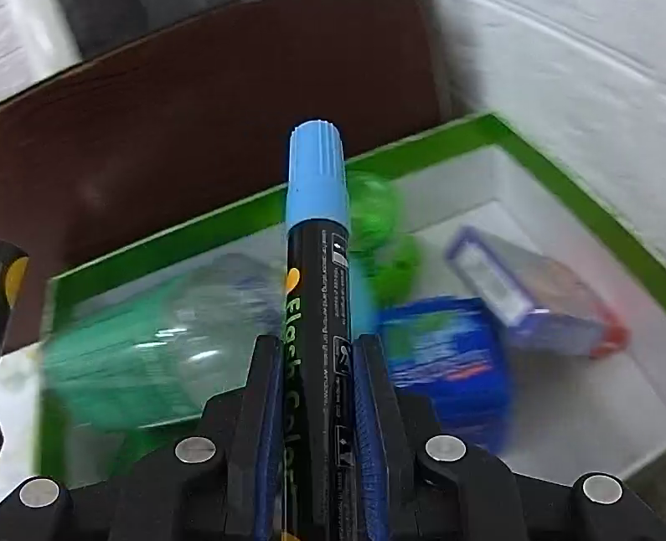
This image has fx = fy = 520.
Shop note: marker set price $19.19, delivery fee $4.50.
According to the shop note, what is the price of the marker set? The marker set is priced at $19.19.
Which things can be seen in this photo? Marker, gripper fingers, open box, green and clear plastic object, bright green object, blue package, small carton
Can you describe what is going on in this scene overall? A black gripper is holding an upright marker with a light blue cap above an open box. The box has a green rim and a white interior, and it holds several blurry items, including a green and clear plastic object, a blue package and a small carton. Behind it are a dark brown panel and a white wall.
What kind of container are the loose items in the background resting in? An open white box with a green rim
How far does the camera sit from the spot at pixel 50,104? 25.4 centimeters.
distance from camera to the spot at pixel 325,90? 29.9 centimeters.
Find which of the blue-capped marker seen at 317,341 and the spot at pixel 242,179 lies farther from the camera. The spot at pixel 242,179.
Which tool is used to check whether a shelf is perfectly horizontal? A spirit level
